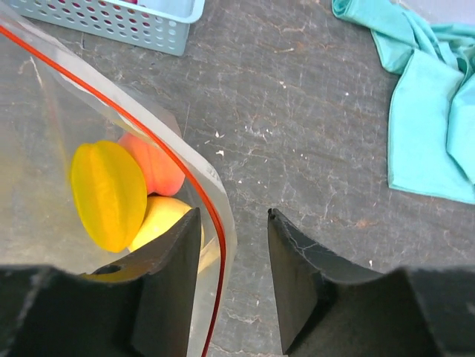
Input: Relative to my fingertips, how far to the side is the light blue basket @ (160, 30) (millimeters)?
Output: From here, 85 millimeters to the left.
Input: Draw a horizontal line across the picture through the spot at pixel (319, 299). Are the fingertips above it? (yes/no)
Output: Yes.
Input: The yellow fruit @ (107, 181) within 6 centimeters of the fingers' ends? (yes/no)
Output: No.
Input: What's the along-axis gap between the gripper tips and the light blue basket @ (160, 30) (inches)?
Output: 10.3 inches from the fingertips.
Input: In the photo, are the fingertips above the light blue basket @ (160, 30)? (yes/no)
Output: No.
